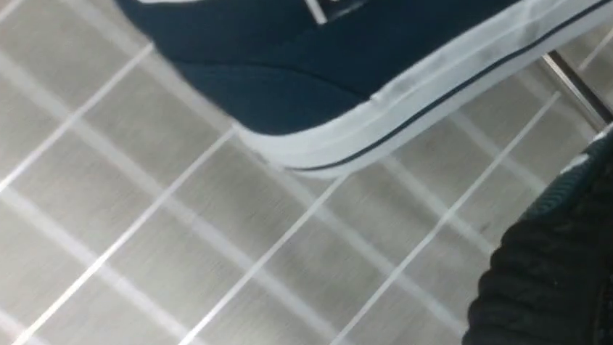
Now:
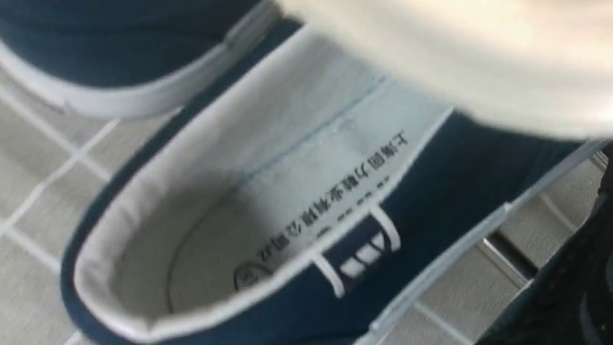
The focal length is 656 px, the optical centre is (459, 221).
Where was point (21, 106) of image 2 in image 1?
out of view
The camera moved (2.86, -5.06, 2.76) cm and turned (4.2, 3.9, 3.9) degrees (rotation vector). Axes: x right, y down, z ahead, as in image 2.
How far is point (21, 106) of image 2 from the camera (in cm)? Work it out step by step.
Same point in image 1: out of view, so can't triangulate
Depth ≈ 27.0 cm
